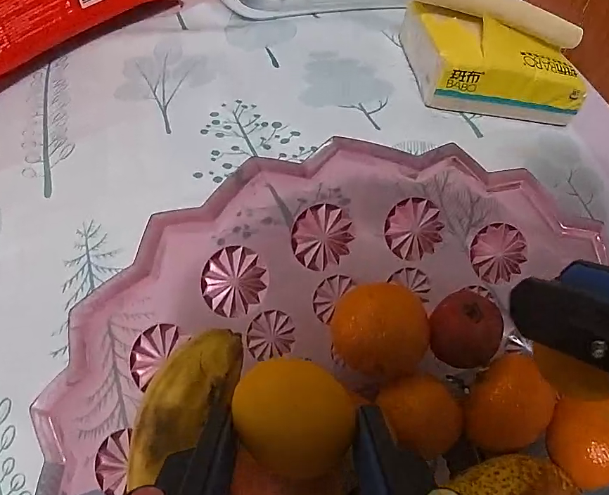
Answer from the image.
For my depth test, please say which of the pink scalloped fruit tray near column 361, row 184 and the yellow tissue pack near column 495, row 72 is the farther object.
[A] the yellow tissue pack
[B] the pink scalloped fruit tray
=> A
Guess how far the small red fruit near column 467, row 325 is from the lens.
[A] 115.4 cm
[B] 16.8 cm
[C] 60.7 cm
[D] 31.9 cm
=> B
Depth ordering question: pixel column 292, row 31 in front of the spotted banana near column 178, row 402 relative to the camera?
[A] Yes
[B] No
=> B
At what distance from the camera does the red package near column 3, row 1 appear?
[A] 46.1 cm
[B] 25.1 cm
=> B
